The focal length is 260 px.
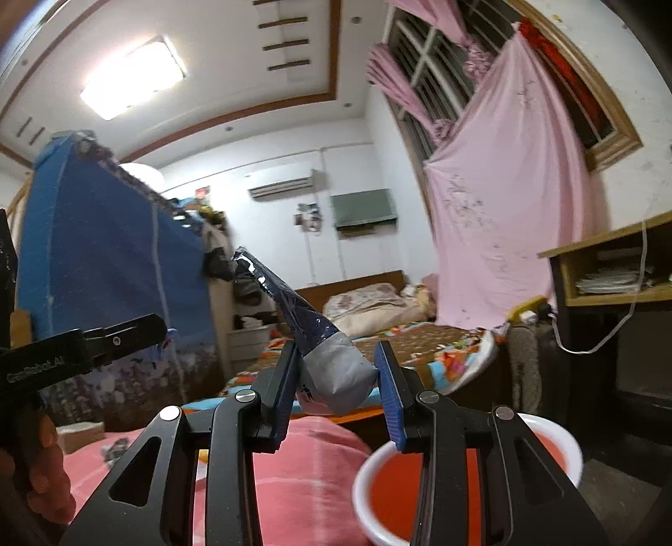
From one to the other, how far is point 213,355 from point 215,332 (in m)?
0.28

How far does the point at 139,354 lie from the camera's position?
952 mm

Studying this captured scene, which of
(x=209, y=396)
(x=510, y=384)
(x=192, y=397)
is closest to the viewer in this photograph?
(x=510, y=384)

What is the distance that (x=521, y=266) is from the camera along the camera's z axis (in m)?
1.00

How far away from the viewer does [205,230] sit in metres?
2.15

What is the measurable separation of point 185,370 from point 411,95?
2.54 m

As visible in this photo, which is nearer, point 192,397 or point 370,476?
point 370,476

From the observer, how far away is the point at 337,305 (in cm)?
242.3

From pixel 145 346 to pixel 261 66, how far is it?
3.18 metres

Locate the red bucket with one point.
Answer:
(558, 428)

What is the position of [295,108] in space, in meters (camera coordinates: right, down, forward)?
(-0.487, -2.197, 2.767)

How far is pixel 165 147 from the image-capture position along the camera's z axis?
2.71 meters

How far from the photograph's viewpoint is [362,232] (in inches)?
115.01

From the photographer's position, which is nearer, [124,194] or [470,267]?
[124,194]

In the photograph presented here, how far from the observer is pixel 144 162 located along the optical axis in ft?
9.18

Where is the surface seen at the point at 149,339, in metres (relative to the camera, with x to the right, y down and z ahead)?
(-0.107, 0.035, 0.120)

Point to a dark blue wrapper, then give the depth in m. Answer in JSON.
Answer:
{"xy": [318, 348], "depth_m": 0.111}

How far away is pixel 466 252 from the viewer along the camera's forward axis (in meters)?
1.49

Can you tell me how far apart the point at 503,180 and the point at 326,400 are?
4.440ft
